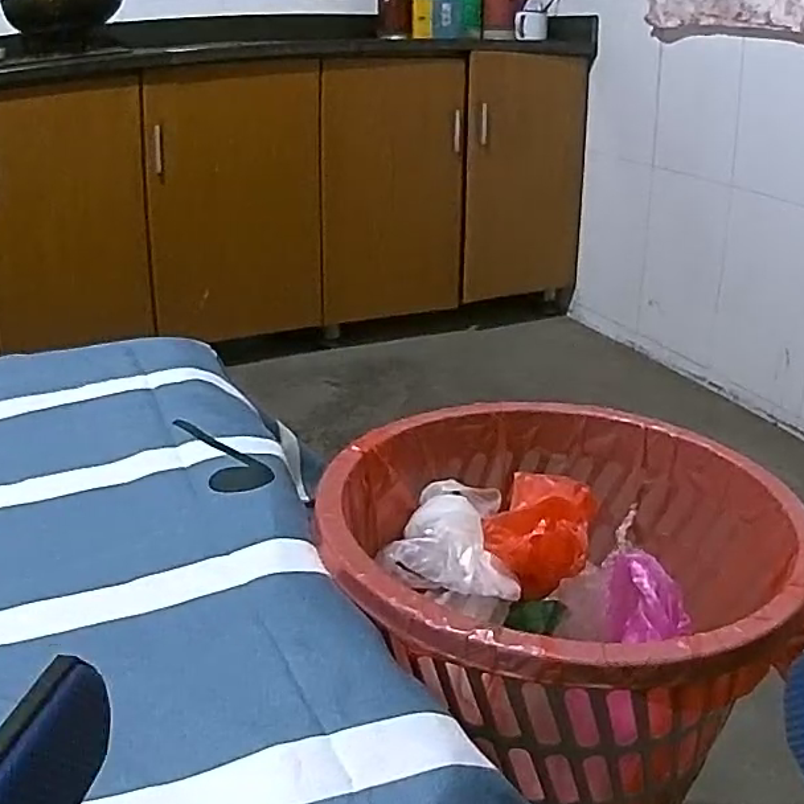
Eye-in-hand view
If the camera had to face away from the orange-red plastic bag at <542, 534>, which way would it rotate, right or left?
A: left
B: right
A
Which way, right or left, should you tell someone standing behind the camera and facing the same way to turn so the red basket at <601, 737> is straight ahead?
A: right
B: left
A
